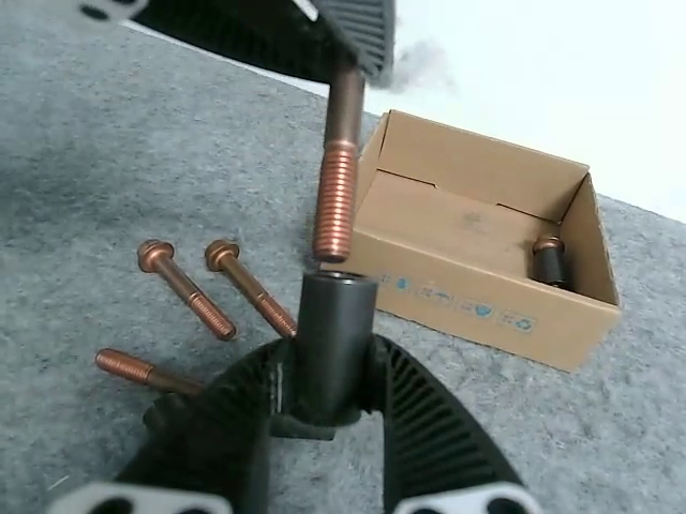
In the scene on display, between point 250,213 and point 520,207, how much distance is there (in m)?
0.20

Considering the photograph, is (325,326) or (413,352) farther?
(413,352)

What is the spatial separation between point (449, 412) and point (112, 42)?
0.54 metres

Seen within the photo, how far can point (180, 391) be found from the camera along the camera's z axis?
0.21 meters

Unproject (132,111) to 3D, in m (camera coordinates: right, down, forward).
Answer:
(-0.183, -0.120, 0.398)

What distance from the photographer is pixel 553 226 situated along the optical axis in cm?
37.2

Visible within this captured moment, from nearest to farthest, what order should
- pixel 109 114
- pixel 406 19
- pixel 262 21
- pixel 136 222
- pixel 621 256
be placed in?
pixel 262 21 → pixel 136 222 → pixel 621 256 → pixel 109 114 → pixel 406 19

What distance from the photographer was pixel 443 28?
0.41 meters

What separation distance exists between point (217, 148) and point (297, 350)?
29.2 centimetres

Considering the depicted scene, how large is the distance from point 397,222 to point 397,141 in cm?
6.9

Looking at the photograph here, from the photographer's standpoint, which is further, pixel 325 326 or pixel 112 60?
pixel 112 60

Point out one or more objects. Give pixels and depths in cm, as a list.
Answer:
- black sleeve [333,345]: 12.0 cm

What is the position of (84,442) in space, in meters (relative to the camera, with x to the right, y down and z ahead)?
(-0.111, 0.076, 0.197)

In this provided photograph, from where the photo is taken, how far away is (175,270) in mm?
262

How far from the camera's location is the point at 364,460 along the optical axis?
0.21 metres

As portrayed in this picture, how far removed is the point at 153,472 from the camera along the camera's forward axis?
7.5cm

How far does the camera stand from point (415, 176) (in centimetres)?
38.4

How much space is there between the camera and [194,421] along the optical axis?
8.9 cm
